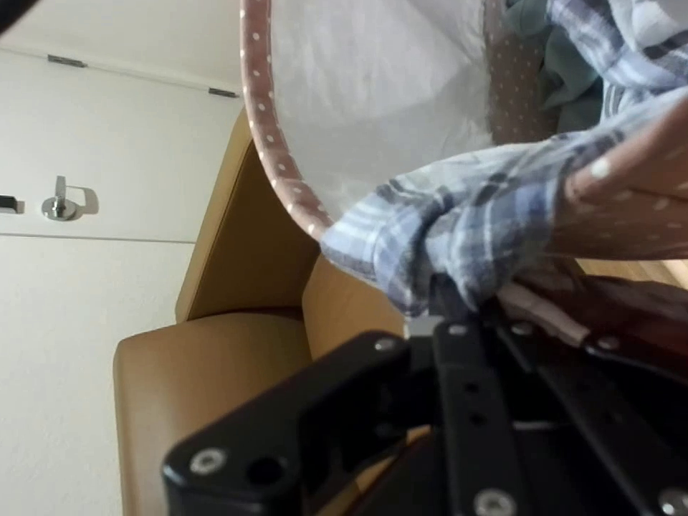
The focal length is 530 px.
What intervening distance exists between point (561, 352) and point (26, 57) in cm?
245.1

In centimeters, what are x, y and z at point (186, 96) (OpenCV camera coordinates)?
(-69.0, -71.3, 235.2)

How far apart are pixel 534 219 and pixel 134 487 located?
115.8 cm

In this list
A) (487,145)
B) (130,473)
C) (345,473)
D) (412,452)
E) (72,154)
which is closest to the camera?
(412,452)

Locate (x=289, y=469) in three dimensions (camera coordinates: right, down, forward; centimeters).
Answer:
(-0.9, 3.5, 8.6)

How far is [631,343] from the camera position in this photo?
0.117 metres

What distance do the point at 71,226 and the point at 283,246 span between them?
0.790 meters

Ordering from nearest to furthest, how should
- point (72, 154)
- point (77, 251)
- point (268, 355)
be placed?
point (268, 355), point (77, 251), point (72, 154)

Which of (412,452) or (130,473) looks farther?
(130,473)

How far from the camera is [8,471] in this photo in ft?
3.723

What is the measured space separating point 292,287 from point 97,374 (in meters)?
0.533

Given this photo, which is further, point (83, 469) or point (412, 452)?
point (83, 469)

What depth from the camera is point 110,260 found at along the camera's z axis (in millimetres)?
1599

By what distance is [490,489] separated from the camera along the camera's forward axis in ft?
0.231

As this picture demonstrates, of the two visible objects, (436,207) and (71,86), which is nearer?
(436,207)

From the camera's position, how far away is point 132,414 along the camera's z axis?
119.6cm

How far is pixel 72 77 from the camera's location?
2.104 meters

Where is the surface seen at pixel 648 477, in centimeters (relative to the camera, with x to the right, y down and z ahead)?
(4.2, 3.1, 7.2)

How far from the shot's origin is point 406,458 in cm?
8.9

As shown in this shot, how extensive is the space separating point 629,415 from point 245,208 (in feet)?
3.456

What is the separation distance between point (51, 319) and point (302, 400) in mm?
1505

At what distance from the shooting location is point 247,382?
3.972ft

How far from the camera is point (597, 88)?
1.210ft
